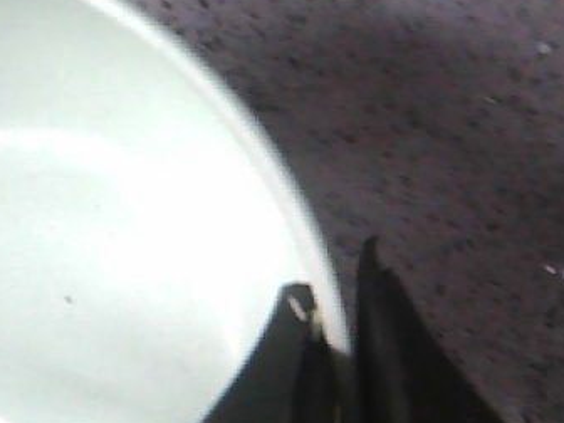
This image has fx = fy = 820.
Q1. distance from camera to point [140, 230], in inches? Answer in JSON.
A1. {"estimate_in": 5.8}

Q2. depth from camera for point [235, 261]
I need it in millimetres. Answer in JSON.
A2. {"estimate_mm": 141}

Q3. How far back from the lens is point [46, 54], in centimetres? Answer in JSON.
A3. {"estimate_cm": 13.2}

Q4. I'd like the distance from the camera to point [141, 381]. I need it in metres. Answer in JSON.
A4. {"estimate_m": 0.152}

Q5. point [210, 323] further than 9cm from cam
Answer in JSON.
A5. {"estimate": true}

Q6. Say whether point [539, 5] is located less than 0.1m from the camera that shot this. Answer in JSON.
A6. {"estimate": false}

